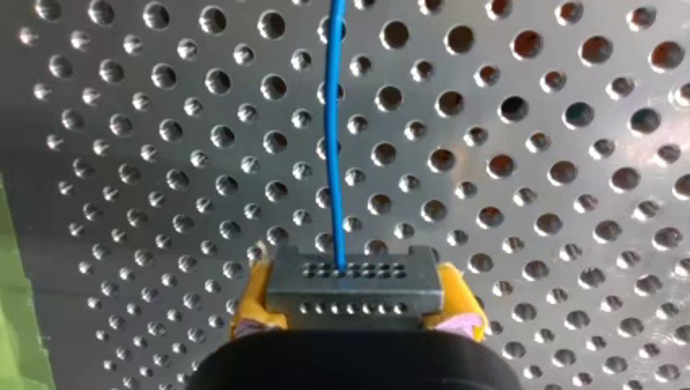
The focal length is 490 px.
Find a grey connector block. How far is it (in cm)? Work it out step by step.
Location: (379, 296)
Opposite edges: (267, 289), (439, 287)
Size in the image = sqrt((439 - 267)^2 + (289 - 287)^2) = 172 px
True size ≈ 3.7 cm
Depth = focal length * true size / size in the image = 490 * 3.7 / 172 = 10.5 cm
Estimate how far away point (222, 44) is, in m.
0.165
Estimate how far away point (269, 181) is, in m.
0.186
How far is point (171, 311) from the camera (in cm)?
22.8
